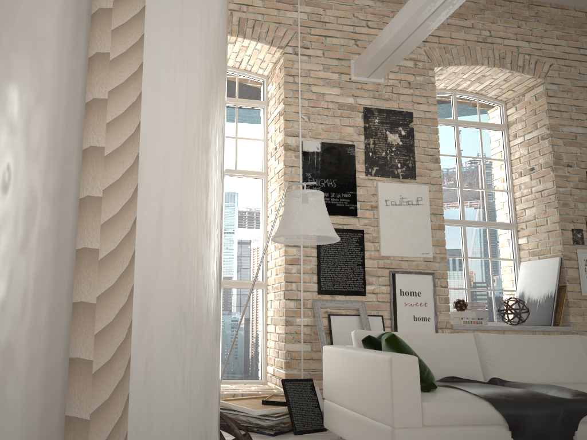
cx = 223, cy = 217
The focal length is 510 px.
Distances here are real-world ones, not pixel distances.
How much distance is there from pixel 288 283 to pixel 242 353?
1.04 metres

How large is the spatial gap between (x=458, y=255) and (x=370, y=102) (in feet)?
7.27

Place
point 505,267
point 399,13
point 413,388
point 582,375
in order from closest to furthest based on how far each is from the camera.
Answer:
point 413,388
point 582,375
point 399,13
point 505,267

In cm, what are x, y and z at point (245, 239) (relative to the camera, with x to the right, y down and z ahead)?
(26, 25, 578)

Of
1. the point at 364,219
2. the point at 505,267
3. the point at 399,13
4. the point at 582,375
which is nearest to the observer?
the point at 582,375

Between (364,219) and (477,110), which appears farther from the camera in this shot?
(477,110)

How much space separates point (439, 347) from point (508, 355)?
21.7 inches

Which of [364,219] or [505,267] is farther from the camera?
[505,267]

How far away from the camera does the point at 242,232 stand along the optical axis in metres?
5.79

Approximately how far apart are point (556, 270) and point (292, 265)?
3.06 m

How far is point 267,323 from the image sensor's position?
5.56 meters

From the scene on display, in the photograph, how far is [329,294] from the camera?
5.09 m

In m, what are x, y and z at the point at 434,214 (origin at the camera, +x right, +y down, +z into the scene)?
(2.27, -0.03, 5.49)

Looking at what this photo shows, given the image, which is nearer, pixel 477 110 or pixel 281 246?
pixel 281 246

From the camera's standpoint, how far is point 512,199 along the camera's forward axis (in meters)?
6.46

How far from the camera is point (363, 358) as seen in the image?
324 cm

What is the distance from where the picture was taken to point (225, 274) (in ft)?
18.6

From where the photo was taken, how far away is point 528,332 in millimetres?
5428

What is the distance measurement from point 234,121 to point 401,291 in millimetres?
2663

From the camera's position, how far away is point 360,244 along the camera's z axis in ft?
17.2

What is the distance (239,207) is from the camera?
584 centimetres

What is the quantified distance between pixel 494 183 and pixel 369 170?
2.18 meters

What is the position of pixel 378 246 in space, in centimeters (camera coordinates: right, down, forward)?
(161, 30, 530)
